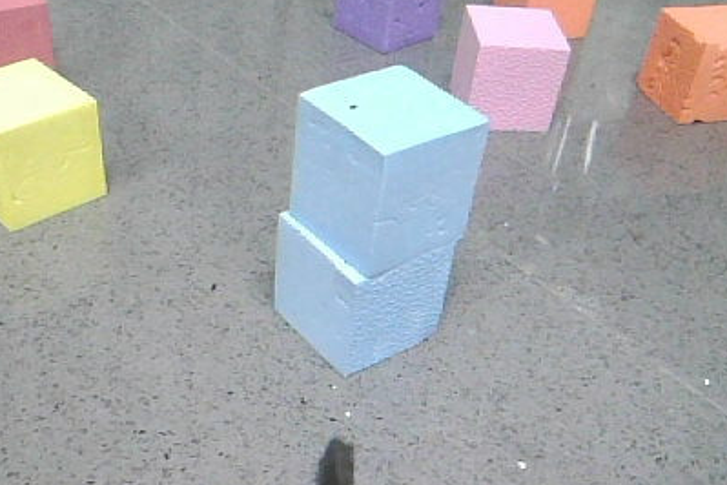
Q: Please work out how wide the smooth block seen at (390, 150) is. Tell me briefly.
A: Around 80 millimeters across.
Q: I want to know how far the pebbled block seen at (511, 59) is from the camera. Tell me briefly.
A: It's roughly 580 millimeters from the lens.
